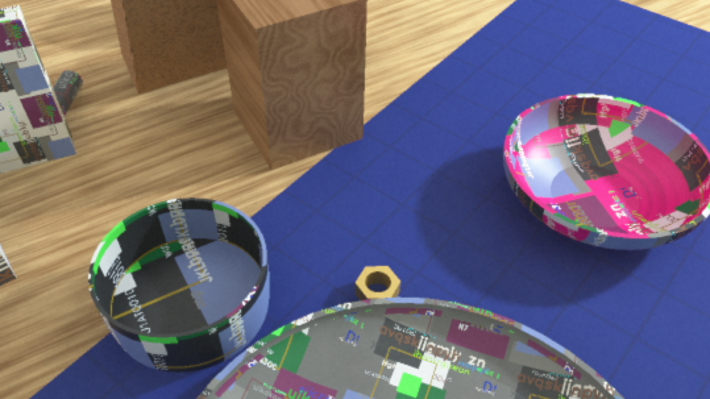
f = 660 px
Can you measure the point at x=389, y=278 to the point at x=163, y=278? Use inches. 4 in
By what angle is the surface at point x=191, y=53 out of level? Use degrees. 64 deg
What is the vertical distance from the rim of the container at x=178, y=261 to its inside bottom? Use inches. 1 in
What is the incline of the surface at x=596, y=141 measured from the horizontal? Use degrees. 29 deg
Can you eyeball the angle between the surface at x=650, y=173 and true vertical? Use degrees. 64 deg
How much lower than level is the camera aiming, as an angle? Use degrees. 47 deg
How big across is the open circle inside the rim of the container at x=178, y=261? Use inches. 3 in
